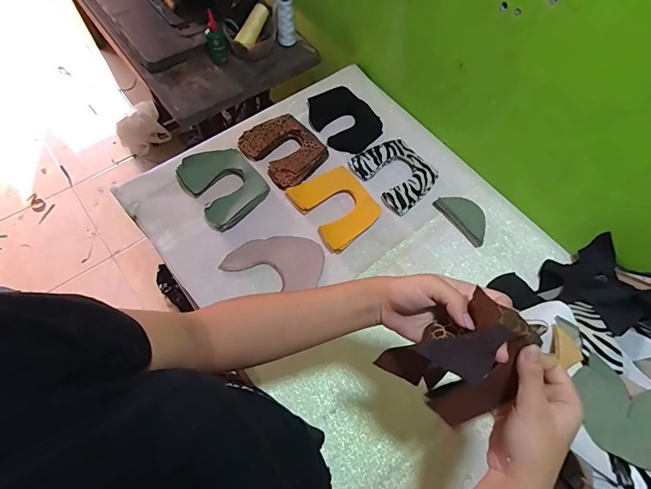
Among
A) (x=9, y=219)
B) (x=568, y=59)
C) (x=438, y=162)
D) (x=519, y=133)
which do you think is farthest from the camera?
(x=9, y=219)

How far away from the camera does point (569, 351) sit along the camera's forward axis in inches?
20.02

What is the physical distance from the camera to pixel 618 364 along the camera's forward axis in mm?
508

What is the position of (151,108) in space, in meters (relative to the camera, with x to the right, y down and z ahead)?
(-0.782, -0.609, 1.692)

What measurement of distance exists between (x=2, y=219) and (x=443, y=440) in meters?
1.882

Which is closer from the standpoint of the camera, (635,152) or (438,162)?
(635,152)

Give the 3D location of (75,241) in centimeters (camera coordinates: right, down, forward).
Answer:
(-102.2, -1.3, 153.9)

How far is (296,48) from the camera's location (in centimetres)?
95.4

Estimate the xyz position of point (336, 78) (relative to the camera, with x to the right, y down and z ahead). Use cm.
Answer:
(2.6, -39.0, 88.5)

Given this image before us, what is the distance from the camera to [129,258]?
59.66 inches

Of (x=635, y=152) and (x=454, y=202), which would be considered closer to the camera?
(x=635, y=152)

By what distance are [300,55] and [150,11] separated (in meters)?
0.397

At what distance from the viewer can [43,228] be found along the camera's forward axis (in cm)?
158.2

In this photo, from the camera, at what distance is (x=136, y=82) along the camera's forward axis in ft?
6.229

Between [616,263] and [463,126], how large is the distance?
368 mm

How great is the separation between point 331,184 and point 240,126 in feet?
0.812

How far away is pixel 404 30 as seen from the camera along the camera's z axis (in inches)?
30.35

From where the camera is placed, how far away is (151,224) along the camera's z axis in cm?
71.2

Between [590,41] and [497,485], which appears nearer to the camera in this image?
[497,485]

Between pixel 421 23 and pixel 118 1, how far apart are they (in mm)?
817

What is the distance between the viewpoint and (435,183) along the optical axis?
0.767 m

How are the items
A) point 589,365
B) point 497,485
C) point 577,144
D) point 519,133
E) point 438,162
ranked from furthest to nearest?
point 438,162 → point 519,133 → point 577,144 → point 589,365 → point 497,485

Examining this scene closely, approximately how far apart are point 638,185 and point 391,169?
1.310ft
